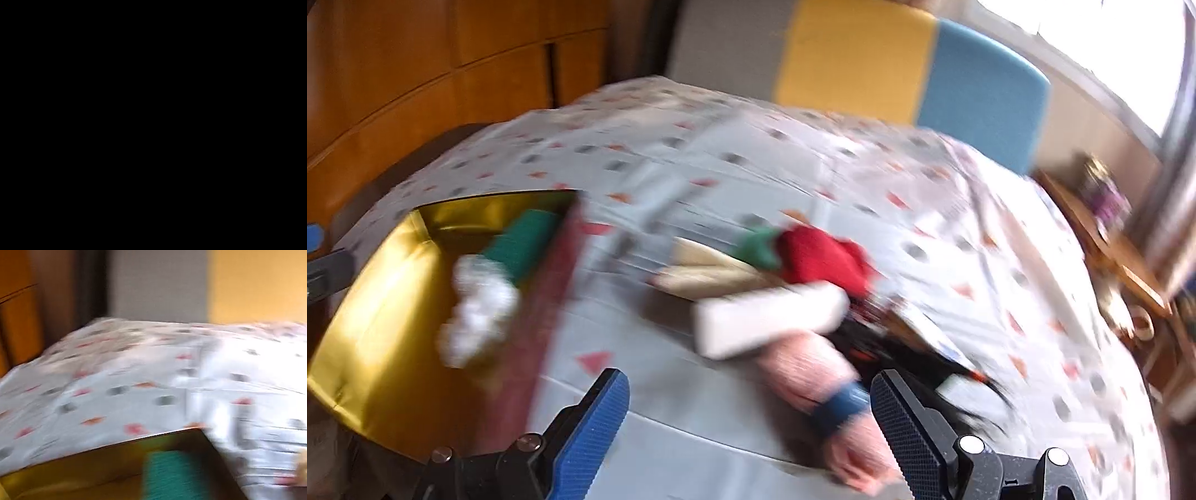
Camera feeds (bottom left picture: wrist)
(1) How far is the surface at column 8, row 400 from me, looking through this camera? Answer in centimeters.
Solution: 57.7 centimeters
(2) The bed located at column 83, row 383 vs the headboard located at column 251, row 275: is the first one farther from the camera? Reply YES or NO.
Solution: NO
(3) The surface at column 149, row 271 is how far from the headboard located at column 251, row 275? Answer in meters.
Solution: 0.358 meters
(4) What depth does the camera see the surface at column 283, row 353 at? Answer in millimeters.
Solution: 674 millimeters
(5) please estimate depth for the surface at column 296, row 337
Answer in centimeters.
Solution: 78.4 centimeters
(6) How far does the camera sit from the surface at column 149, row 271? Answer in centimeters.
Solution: 102.9 centimeters
